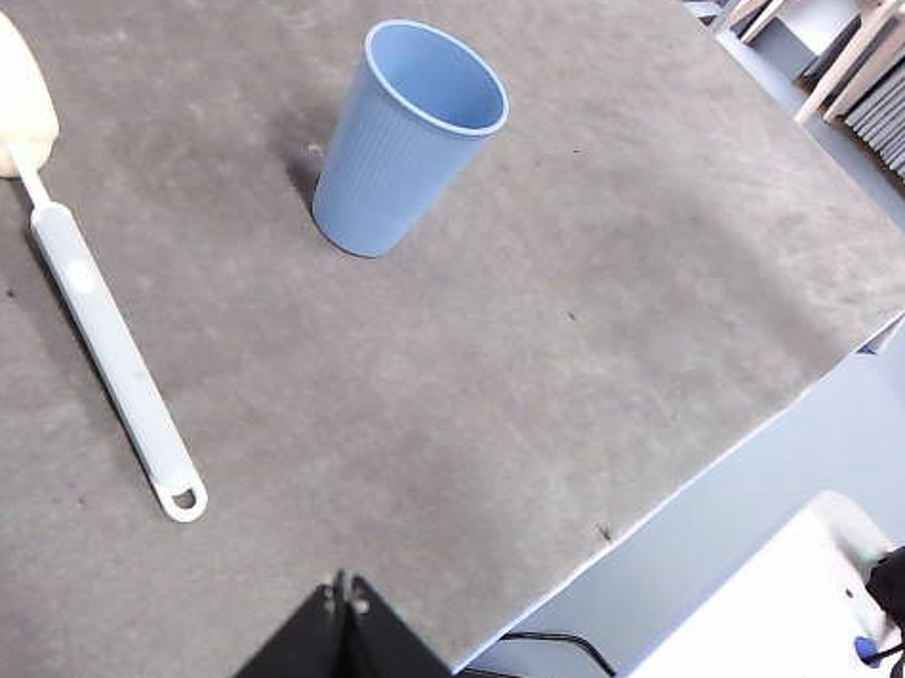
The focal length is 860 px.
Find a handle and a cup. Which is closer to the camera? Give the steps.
Handle: pixel (174, 478), depth ~ 37.3 cm
Cup: pixel (382, 155), depth ~ 43.2 cm
Depths: 37.3 < 43.2
Answer: handle
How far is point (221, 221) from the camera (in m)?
0.477
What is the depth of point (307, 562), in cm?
38.9
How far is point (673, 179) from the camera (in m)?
0.723
